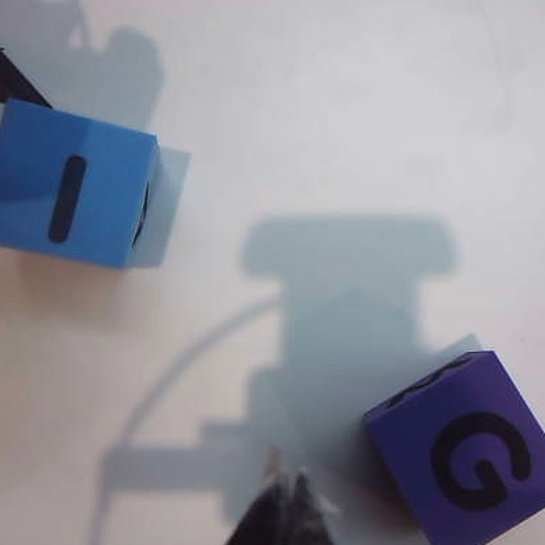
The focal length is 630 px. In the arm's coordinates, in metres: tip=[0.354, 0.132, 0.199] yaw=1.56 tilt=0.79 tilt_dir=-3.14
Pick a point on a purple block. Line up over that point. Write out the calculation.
Purple block: at (473, 463)
Spot straight below the gripper: (334, 427)
Offset right in the picture ≈ 0.047 m
Offset up in the picture ≈ -0.007 m
Picture right, in the arm's axes = (cos(yaw), sin(yaw)) = (cos(1.56), sin(1.56)) = (0.011, 1.000)
Picture up, in the arm's axes = (-sin(yaw), cos(yaw)) = (-1.000, 0.011)
Move = offset right × picture right + offset up × picture up = 0.047 × (0.011, 1.000) + (-0.007) × (-1.000, 0.011) = (0.008, 0.047) m
Goal = tip + move = (0.354, 0.132) + (0.008, 0.047) = (0.362, 0.179) m
Distance to move = √(0.008² + 0.047²) = 0.048 m
Lined up to begin with (within 0.02 m)? 0.048 ≥ 0.02, so no
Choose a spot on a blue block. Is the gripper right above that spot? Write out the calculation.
Blue block: at (68, 178)
Spot straight below the gripper: (334, 427)
Offset right in the picture ≈ -0.093 m
Offset up in the picture ≈ 0.085 m
Picture right, in the arm's axes = (cos(yaw), sin(yaw)) = (cos(1.56), sin(1.56)) = (0.011, 1.000)
Picture up, in the arm's axes = (-sin(yaw), cos(yaw)) = (-1.000, 0.011)
Move = offset right × picture right + offset up × picture up = -0.093 × (0.011, 1.000) + 0.085 × (-1.000, 0.011) = (-0.086, -0.092) m
Goal = tip + move = (0.354, 0.132) + (-0.086, -0.092) = (0.268, 0.040) m
Distance to move = √((-0.086)² + (-0.092)²) = 0.126 m
Lined up (within 0.02 m)? 0.126 ≥ 0.02, so no
